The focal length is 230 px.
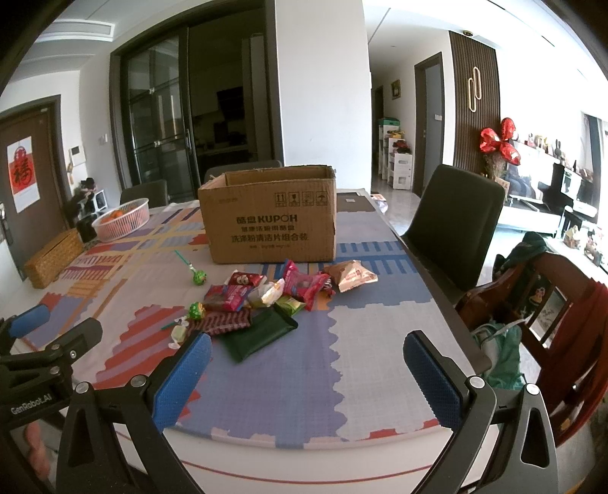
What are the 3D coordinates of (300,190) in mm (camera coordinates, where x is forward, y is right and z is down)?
(345, -11, -108)

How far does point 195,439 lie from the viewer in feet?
0.524

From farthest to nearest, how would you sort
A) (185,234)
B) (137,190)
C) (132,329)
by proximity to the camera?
(137,190) → (185,234) → (132,329)

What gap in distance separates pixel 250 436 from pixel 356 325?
0.611 ft

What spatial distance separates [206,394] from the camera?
20.8 cm

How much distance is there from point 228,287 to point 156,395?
295 mm

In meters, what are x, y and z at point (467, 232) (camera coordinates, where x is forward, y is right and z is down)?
(0.613, 0.506, -0.092)

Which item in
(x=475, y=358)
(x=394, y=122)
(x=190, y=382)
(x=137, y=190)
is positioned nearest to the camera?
(x=190, y=382)

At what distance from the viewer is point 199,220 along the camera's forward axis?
0.649m

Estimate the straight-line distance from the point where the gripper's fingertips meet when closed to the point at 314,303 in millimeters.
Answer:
202

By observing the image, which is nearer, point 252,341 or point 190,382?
point 190,382

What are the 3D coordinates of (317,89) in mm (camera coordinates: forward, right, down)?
(1204, 63, -1100)

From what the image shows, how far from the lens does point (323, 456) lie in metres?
0.152

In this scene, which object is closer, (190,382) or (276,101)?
(190,382)

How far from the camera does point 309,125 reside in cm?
133.9

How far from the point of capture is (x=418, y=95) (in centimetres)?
253.4

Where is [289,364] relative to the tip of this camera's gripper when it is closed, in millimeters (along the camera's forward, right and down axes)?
(116, -21, 79)

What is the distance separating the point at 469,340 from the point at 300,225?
307 millimetres

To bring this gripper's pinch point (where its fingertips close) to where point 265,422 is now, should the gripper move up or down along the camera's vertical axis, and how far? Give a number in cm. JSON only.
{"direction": "down", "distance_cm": 11.7}

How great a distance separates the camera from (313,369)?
23.8 centimetres

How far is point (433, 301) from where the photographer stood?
0.312m

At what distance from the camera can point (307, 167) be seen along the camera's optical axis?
1.512 ft

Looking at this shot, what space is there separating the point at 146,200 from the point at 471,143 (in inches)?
112.21

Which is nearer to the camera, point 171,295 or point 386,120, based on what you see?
point 171,295

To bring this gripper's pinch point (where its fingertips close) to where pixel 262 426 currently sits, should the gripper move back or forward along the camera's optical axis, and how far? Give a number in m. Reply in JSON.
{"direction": "forward", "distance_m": 0.050}

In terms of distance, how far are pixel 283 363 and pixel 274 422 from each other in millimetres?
75

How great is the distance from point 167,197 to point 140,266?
2.034ft
